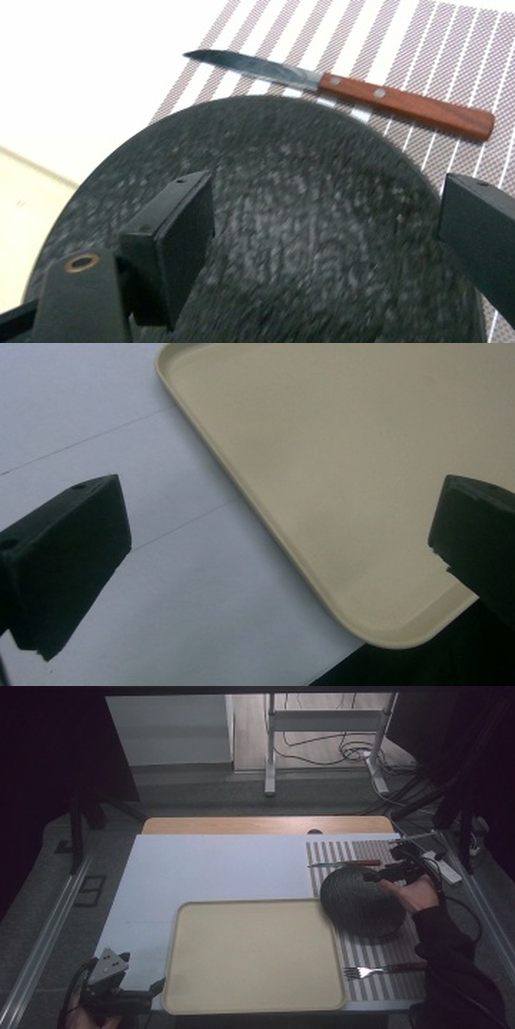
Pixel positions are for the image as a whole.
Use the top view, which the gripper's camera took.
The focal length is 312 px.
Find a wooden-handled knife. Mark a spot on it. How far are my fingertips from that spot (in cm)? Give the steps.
Where the fingertips would meet: pixel (320, 195), depth ≈ 11.2 cm
Wooden-handled knife: pixel (352, 89), depth ≈ 18.4 cm
Forward = object depth - fingertip depth = 18.4 - 11.2 = 7.2 cm
Right of the fingertips ≈ 2.4 cm
Down from the fingertips ≈ -5.7 cm
Straight-line distance = √(forward² + right² + down²) = √(7.2² + 2.4² + (-5.7)²) = 9.5 cm
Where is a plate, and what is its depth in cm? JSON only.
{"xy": [281, 236], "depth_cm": 15.6}
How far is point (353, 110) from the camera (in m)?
0.19
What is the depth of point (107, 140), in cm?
20.7
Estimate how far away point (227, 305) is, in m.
0.15
